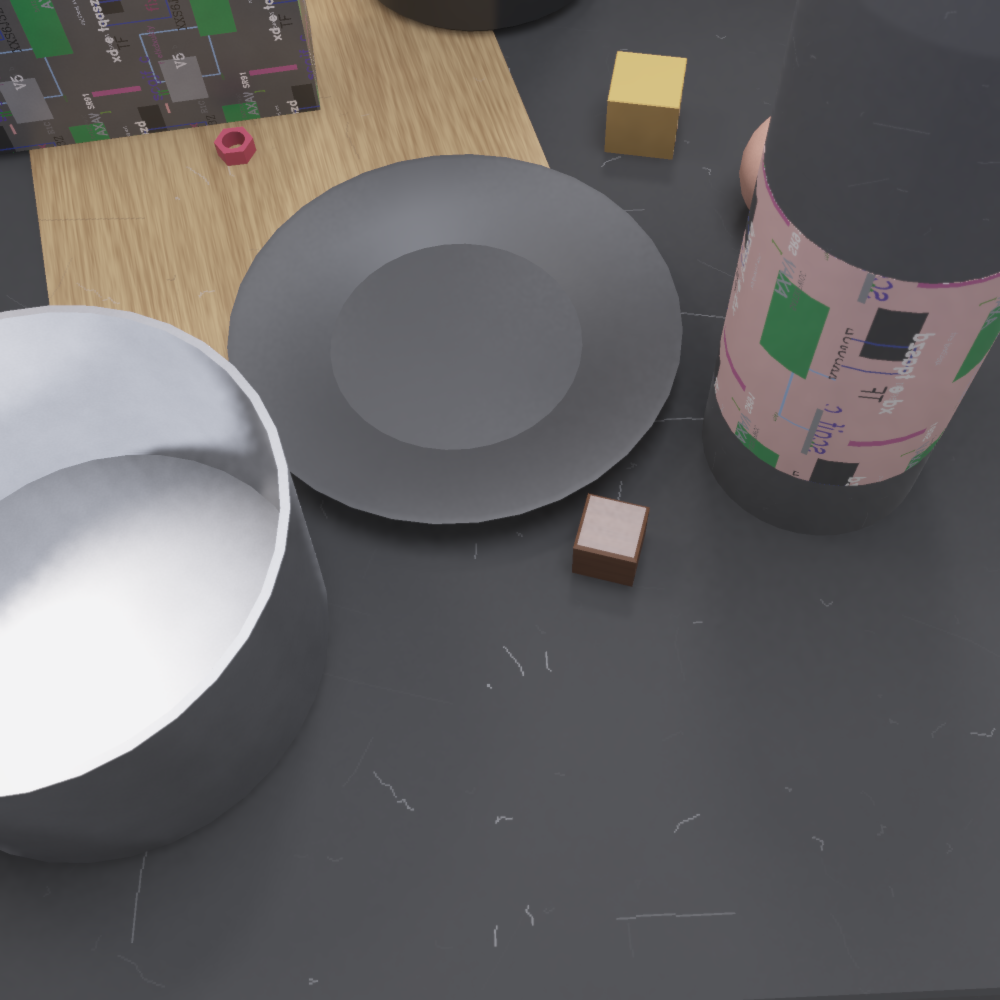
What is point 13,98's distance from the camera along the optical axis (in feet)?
1.795

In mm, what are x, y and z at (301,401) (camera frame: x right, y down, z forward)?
(-81, -40, 489)

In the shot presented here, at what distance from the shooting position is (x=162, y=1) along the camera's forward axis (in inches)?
20.31

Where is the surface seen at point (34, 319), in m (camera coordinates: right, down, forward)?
(-0.160, -0.062, 0.410)

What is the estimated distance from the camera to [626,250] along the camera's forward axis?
0.516 metres

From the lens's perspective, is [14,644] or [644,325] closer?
[14,644]

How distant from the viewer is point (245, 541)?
1.531ft

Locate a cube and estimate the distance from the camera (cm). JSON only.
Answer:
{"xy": [610, 539], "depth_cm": 44.3}

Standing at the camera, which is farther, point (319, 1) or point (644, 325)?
point (319, 1)

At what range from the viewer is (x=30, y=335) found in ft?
1.368

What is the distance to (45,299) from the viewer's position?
535mm

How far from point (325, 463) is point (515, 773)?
0.141 m

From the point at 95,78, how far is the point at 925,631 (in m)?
0.431

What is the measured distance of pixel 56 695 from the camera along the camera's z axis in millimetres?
439

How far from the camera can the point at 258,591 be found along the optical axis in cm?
45.6

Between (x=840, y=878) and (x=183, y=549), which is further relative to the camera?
(x=183, y=549)

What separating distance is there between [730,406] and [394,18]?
30.7 centimetres

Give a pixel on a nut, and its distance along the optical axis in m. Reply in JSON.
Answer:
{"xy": [233, 139], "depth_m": 0.570}

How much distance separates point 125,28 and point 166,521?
22.4 centimetres
